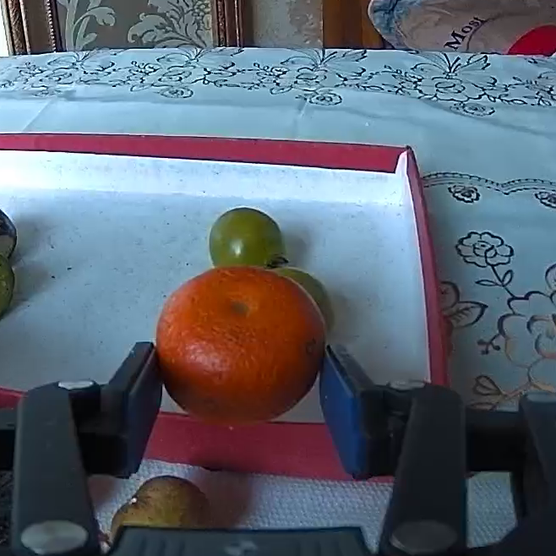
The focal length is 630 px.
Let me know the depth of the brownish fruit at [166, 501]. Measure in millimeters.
It's 164 millimeters away.

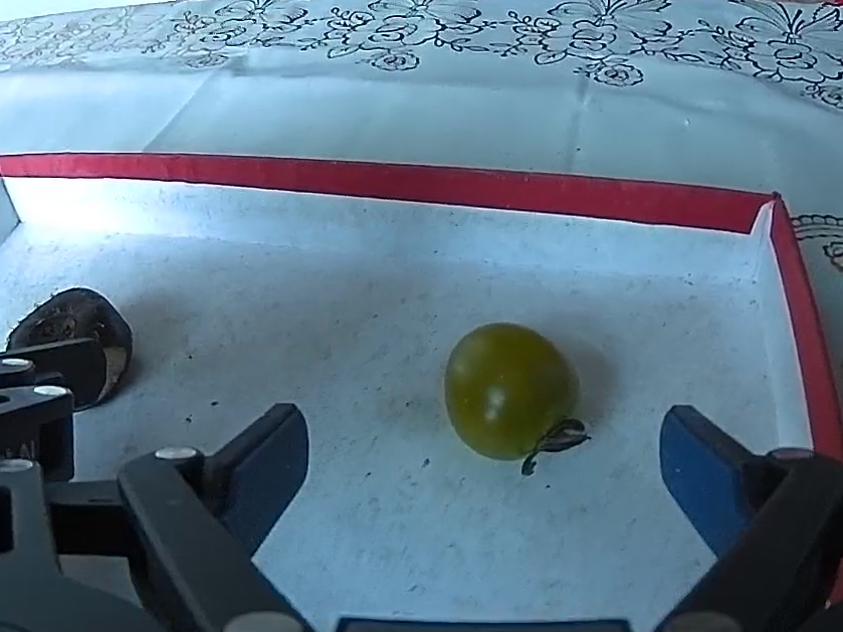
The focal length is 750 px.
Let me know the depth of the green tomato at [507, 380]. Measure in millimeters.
It's 178 millimeters away.

